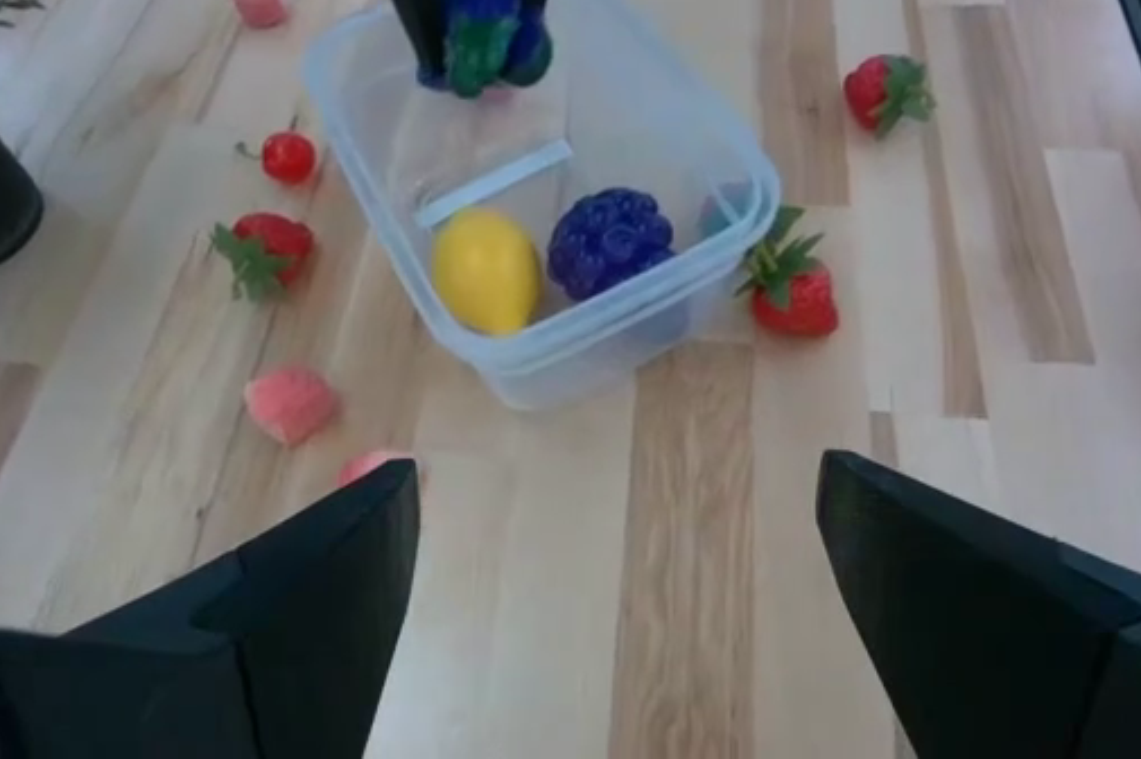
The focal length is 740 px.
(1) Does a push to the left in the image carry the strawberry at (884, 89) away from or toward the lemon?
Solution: Toward.
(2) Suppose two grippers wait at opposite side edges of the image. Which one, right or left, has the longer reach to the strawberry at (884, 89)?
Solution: Left.
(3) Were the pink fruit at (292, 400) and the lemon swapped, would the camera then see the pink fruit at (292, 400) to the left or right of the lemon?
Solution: Right.
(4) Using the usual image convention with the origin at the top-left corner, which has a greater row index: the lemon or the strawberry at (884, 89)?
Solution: The lemon.
